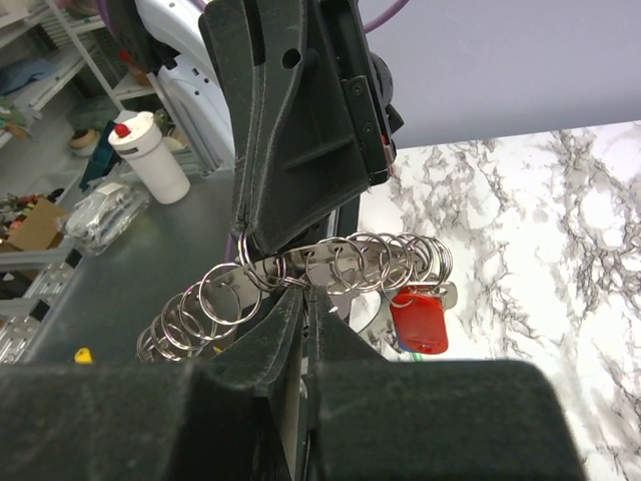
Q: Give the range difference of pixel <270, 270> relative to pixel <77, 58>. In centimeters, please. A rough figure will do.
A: -212
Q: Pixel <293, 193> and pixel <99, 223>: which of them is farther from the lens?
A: pixel <99, 223>
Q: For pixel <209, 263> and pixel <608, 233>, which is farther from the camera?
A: pixel <209, 263>
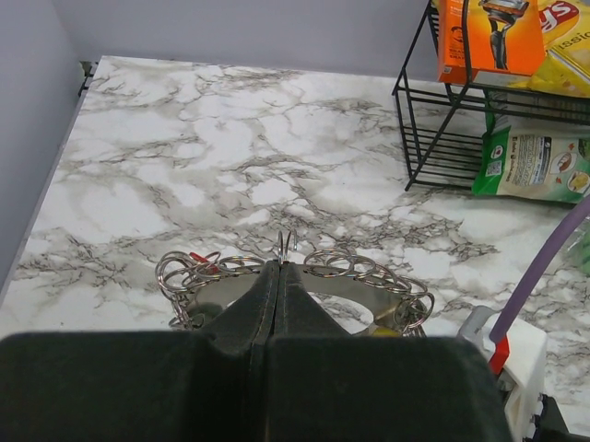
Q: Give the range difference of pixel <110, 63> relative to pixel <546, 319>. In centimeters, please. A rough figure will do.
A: 14
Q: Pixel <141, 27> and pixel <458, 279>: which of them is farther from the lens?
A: pixel <141, 27>
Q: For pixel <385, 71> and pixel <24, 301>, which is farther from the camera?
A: pixel <385, 71>
